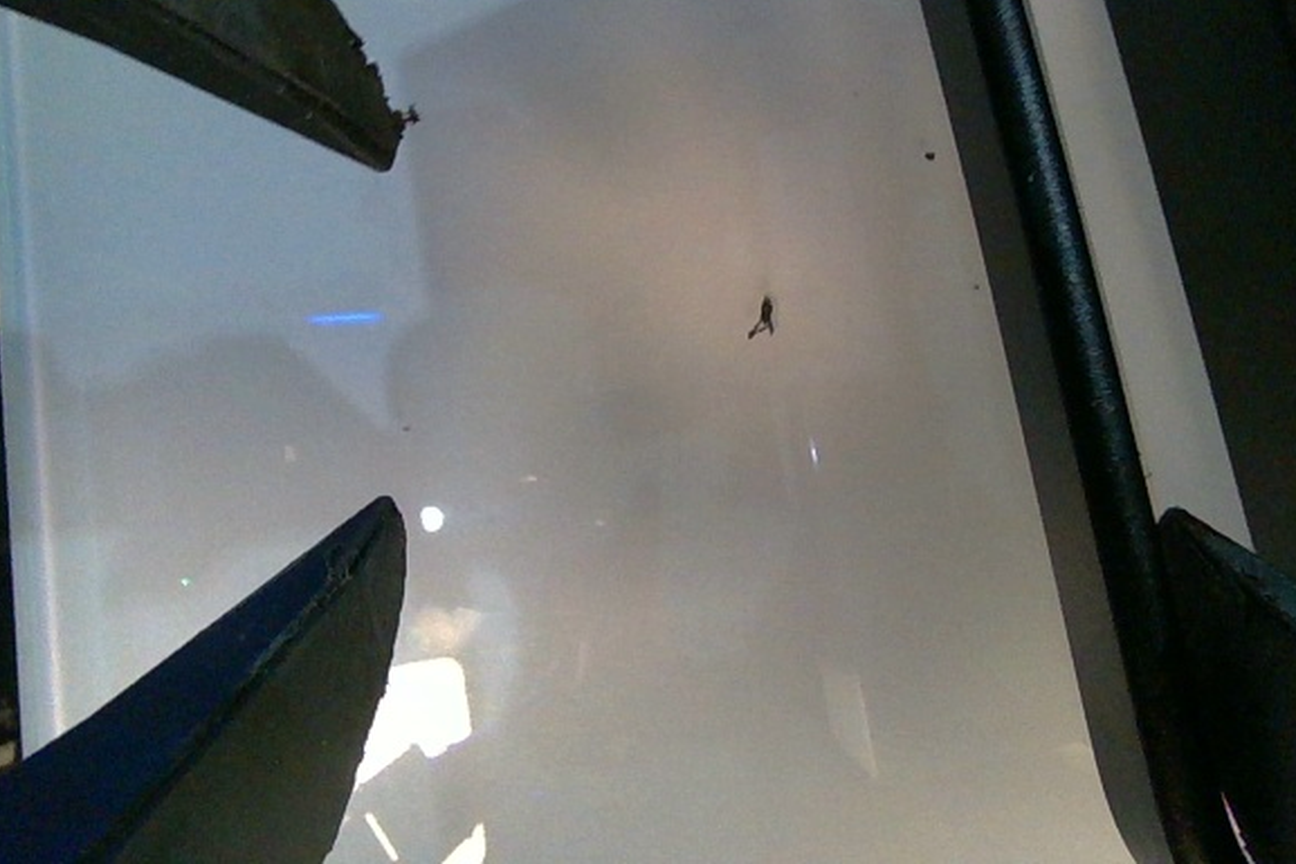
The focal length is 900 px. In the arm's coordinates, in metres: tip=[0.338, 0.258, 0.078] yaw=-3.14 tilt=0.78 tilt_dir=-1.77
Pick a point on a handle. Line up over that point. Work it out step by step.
Handle: at (1059, 236)
Where the gripper would land: (609, 540)
Gap right in the image ≈ 0.024 m
Gap up in the image ≈ 0.030 m
Image right, in the arm's axes = (cos(yaw), sin(yaw)) = (cos(-3.14), sin(-3.14)) = (-1.000, -0.002)
Image up, in the arm's axes = (-sin(yaw), cos(yaw)) = (0.002, -1.000)
Move = gap right * image right + gap up * image up = 0.024 * (-1.000, -0.002) + 0.030 * (0.002, -1.000) = (-0.024, -0.030) m
Target = tip + move = (0.338, 0.258) + (-0.024, -0.030) = (0.314, 0.228) m
Length of the move = sqrt((-0.024)^2 + (-0.030)^2) = 0.038 m
Already lined up (within 0.02 m)? 0.038 >= 0.02, so no
